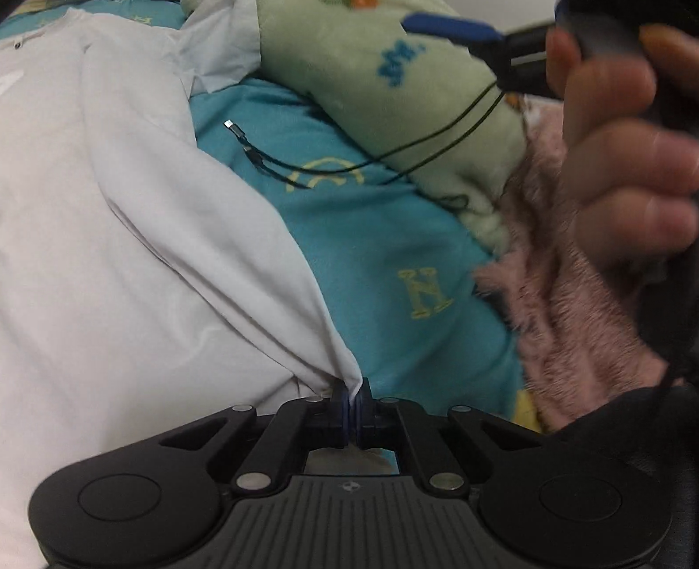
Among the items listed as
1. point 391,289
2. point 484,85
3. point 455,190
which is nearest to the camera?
point 391,289

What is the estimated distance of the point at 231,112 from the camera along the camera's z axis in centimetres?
29.2

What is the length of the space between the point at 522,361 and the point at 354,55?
0.349m

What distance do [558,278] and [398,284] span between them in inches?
6.42

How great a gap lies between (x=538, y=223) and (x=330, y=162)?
0.757 ft

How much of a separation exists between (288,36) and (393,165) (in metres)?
0.199

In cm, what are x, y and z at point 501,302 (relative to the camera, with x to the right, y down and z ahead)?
(14.5, 1.6, 29.0)

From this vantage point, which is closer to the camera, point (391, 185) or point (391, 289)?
point (391, 289)

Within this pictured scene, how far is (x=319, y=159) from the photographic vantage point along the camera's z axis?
1.025 ft

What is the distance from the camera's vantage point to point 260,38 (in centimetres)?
30.8

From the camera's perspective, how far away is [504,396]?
0.814ft

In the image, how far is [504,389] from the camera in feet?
0.823

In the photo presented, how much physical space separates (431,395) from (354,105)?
0.290 meters

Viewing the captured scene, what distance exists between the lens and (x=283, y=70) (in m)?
0.332

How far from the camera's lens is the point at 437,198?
361 mm

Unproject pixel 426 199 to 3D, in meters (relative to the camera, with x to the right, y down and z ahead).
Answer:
(0.087, -0.097, 0.359)

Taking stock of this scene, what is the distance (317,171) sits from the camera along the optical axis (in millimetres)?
298

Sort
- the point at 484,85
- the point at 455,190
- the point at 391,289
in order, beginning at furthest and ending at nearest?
the point at 455,190, the point at 484,85, the point at 391,289

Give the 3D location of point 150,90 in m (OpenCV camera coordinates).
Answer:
(-0.177, -0.177, 0.217)

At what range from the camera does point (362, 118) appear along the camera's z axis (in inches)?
12.71

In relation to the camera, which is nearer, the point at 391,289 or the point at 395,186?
the point at 391,289

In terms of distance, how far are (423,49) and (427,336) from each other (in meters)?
0.291
